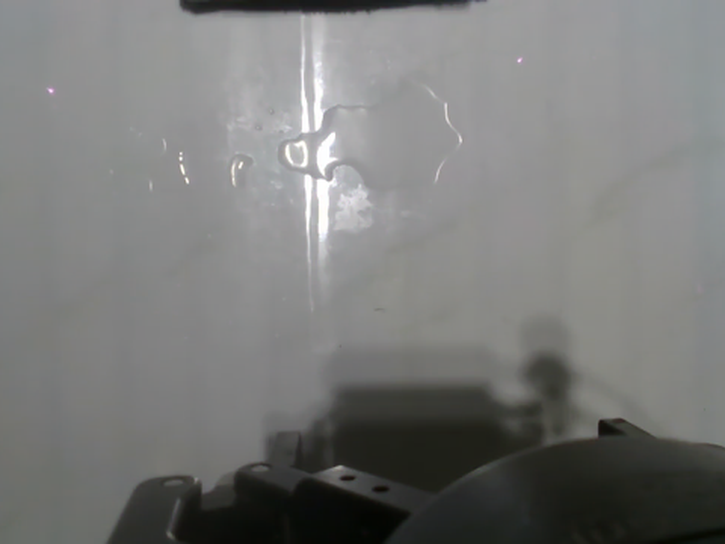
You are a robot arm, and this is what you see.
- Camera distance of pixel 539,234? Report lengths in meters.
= 0.434
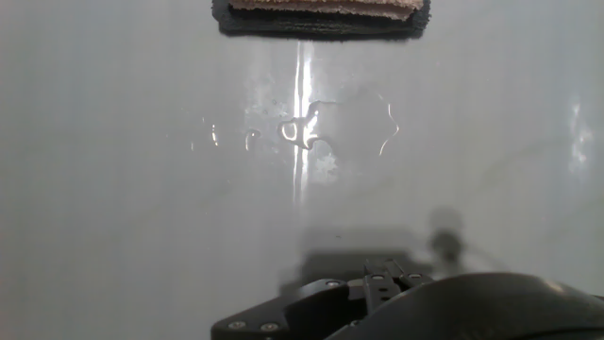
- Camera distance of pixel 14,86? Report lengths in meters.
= 0.403
